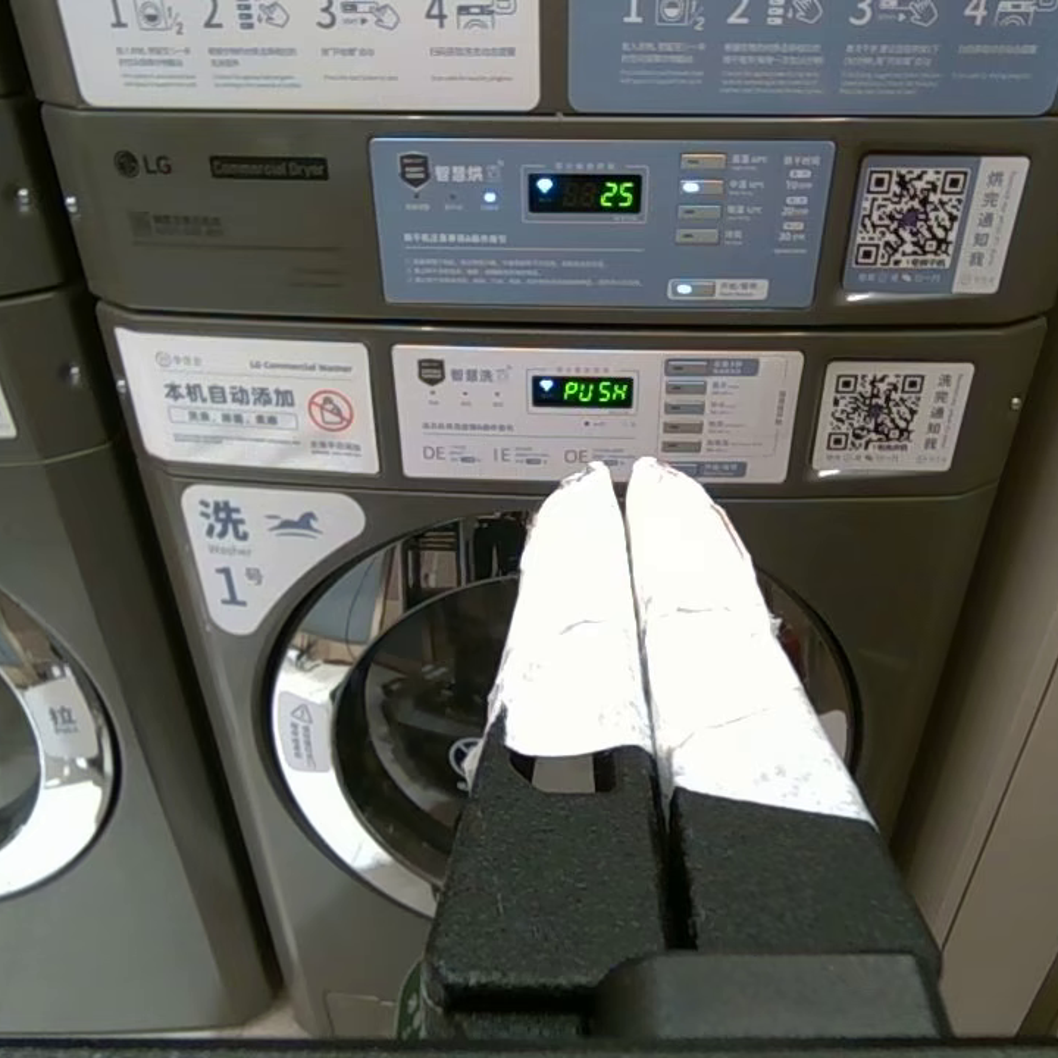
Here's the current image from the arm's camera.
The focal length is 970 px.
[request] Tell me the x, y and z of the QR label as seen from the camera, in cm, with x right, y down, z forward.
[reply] (24.3, -7.3, 69.4)
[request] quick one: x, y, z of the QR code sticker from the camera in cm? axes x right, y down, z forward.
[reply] (22.7, -20.6, 59.9)
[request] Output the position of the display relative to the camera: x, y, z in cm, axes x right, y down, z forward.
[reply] (0.9, -20.9, 59.7)
